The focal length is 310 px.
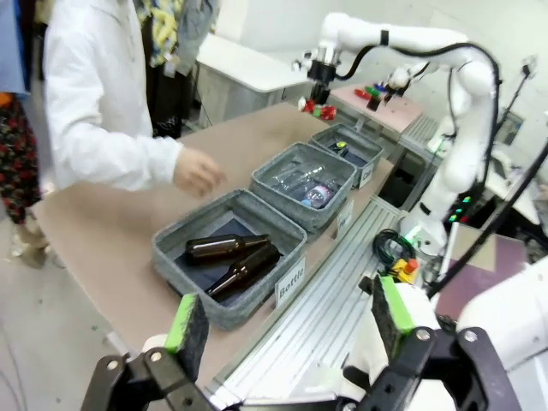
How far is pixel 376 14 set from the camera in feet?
10.86

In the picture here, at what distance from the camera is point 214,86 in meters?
2.52

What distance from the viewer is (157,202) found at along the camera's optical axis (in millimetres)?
753

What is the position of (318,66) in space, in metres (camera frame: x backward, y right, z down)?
(-0.926, 0.142, -0.465)

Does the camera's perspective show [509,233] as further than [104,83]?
Yes

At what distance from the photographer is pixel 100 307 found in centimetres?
51.6

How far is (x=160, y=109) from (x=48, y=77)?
1143 millimetres

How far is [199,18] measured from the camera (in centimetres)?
133.4

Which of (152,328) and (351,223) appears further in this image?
(351,223)

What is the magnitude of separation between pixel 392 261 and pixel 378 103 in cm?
160.9

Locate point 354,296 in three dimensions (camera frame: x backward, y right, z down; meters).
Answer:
(-0.869, 0.237, 0.254)

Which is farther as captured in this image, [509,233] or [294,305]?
[509,233]

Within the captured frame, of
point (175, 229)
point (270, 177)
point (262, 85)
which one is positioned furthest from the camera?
point (262, 85)

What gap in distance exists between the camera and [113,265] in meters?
0.59

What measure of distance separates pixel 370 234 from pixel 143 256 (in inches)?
31.05

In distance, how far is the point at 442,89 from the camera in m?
3.21

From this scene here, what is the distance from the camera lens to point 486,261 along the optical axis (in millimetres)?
1003

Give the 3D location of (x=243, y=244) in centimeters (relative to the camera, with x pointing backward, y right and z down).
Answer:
(-67.5, -6.7, 7.5)

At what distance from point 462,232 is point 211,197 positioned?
1.07 meters

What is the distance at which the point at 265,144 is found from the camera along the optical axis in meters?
1.09

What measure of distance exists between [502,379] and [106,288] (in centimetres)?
63.9

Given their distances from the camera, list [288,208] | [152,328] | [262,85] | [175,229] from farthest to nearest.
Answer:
[262,85], [288,208], [175,229], [152,328]

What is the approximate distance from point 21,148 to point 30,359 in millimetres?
951
